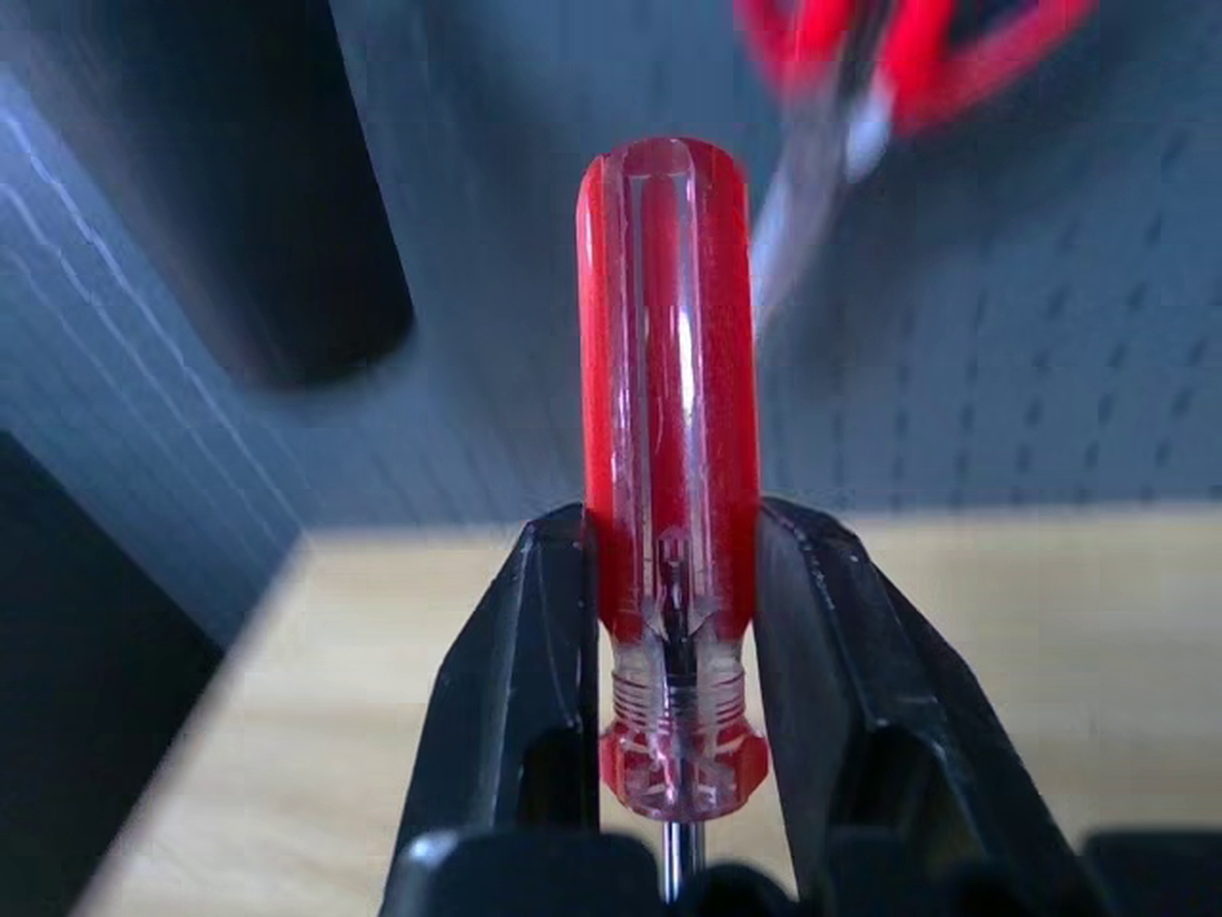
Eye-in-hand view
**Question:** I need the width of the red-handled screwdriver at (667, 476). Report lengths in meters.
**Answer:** about 0.024 meters

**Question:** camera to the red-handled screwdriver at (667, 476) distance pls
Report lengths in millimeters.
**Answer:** about 99 millimeters

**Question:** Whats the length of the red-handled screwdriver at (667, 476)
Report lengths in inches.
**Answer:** about 3.6 inches

